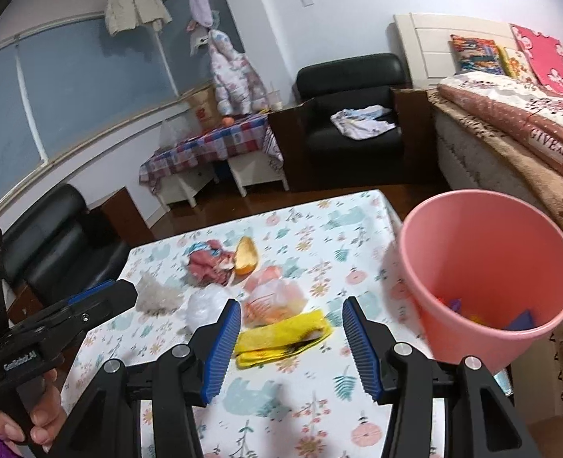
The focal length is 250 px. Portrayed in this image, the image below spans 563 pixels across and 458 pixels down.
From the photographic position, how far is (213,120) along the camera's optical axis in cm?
175.4

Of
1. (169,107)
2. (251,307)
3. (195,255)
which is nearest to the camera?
(251,307)

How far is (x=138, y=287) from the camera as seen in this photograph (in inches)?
12.31

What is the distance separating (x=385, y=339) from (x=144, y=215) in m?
2.281

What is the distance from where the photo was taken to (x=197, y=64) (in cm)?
194.2

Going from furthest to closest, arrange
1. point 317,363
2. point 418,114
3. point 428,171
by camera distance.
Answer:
point 428,171 > point 418,114 > point 317,363

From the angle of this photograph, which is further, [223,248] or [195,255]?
[223,248]

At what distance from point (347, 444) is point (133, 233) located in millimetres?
1287

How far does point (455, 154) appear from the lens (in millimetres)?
819

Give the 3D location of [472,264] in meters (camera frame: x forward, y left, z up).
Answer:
(0.297, -0.297, -0.051)

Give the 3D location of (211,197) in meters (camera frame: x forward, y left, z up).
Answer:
(2.065, 0.607, 0.278)

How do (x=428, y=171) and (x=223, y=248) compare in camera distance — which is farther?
(x=428, y=171)

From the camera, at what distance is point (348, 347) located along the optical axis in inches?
7.71

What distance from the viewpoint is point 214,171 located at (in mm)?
2239

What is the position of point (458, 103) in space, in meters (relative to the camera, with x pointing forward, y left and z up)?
(0.735, -0.734, 0.546)

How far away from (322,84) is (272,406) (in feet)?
6.064

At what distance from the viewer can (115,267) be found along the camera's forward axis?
0.967 m

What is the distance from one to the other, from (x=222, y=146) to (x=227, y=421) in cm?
161.1

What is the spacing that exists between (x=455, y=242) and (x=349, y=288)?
0.622 feet

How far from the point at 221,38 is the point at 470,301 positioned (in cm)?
200.7

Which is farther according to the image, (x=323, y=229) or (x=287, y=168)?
(x=287, y=168)

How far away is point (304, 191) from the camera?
1.557m

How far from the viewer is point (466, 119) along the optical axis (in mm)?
624
